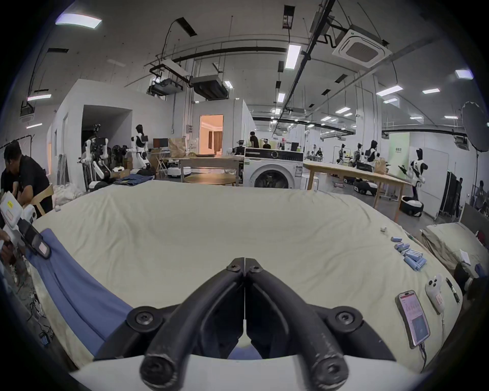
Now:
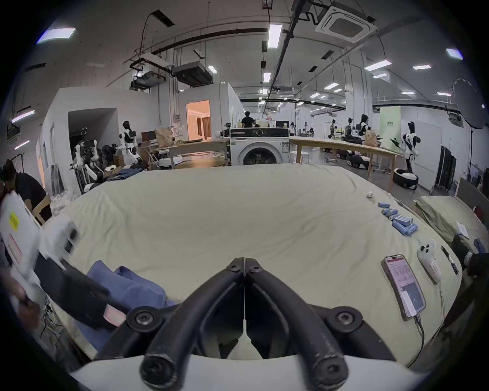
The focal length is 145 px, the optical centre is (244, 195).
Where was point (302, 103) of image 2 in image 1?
[312, 125]
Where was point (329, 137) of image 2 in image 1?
[338, 161]
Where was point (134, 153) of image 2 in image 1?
[143, 157]
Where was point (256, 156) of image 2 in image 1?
[267, 178]
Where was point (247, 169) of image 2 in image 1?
[263, 193]
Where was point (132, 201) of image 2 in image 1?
[140, 214]
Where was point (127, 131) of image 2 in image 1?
[139, 135]
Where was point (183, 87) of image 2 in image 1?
[198, 99]
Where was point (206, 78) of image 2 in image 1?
[222, 92]
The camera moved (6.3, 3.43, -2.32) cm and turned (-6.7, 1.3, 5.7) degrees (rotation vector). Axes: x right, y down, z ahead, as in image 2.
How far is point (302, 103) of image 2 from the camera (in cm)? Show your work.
Match in image 1: (312, 125)
Lens distortion: too large to triangulate
Estimated depth ≈ 620.7 cm
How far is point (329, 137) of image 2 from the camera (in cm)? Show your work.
Match in image 1: (338, 161)
Lens distortion: too large to triangulate
Estimated depth ≈ 532.0 cm
